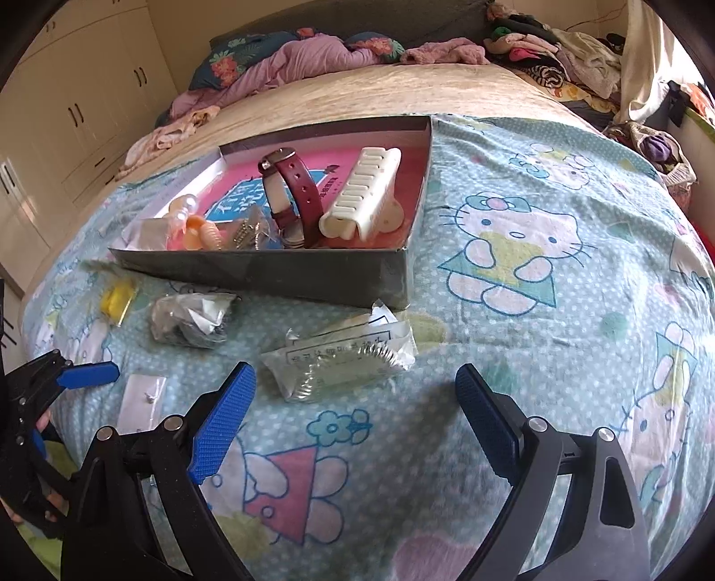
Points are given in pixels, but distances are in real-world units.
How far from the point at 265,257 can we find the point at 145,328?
13.7 cm

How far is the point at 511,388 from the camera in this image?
0.335 feet

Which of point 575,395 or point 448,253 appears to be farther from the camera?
point 448,253

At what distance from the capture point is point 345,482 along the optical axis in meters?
0.097

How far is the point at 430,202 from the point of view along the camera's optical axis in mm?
191

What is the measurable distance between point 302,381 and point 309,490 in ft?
0.173

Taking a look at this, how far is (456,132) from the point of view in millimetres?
277

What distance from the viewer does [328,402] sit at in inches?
4.88

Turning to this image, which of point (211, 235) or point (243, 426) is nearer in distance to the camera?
point (243, 426)

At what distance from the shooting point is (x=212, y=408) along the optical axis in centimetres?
7.7

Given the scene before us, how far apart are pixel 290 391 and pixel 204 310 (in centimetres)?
7.0

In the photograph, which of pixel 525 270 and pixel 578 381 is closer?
pixel 578 381

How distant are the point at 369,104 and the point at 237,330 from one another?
50.3cm

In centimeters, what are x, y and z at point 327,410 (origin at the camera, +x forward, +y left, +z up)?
(12.2, 1.3, -5.6)

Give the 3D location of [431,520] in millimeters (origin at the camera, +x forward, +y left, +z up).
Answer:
(75, -29, -87)

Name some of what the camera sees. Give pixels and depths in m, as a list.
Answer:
- cream hair clip [362,196]: 0.149 m
- red-strap watch [297,194]: 0.133 m
- shallow grey box [267,272]: 0.144 m
- patterned blue sheet [536,313]: 0.120 m

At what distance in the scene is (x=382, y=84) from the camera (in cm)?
59.4

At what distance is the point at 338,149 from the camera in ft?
0.960
